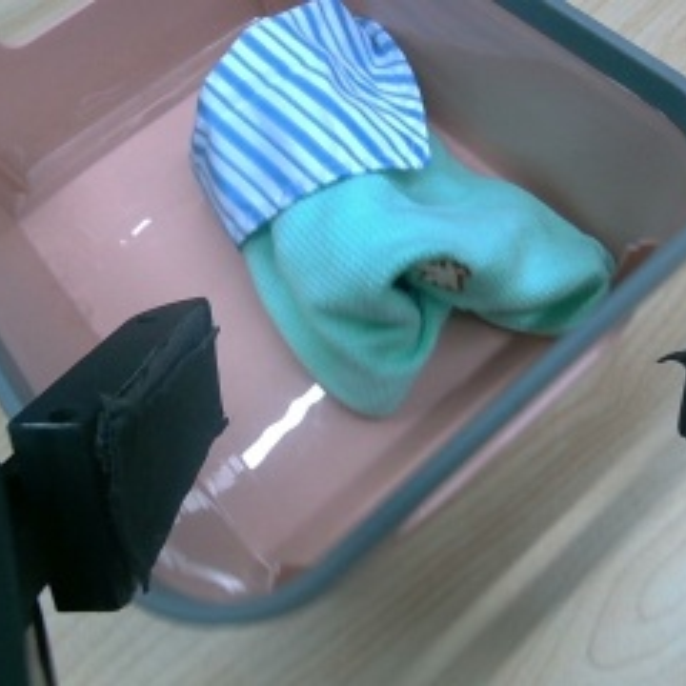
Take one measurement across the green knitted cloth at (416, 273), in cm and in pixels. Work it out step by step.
Physical size ≈ 10.9 cm
Opposite edges: (286, 342), (547, 206)
Size in the image = sqrt((547 - 286)^2 + (342 - 206)^2) = 294 px
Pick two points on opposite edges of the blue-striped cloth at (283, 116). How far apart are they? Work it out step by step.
Physical size ≈ 9.4 cm
Opposite edges: (192, 156), (407, 64)
Size in the image = sqrt((407 - 192)^2 + (156 - 64)^2) = 234 px
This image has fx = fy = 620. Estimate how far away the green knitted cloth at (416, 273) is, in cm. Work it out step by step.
Distance = focal length * physical size / size in the image = 620 * 10.9 / 294 = 23.0 cm
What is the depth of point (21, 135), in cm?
28.6
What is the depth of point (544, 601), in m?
0.206
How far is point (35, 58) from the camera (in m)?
0.270
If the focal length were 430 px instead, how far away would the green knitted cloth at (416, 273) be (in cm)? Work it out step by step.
Distance = focal length * physical size / size in the image = 430 * 10.9 / 294 = 15.9 cm
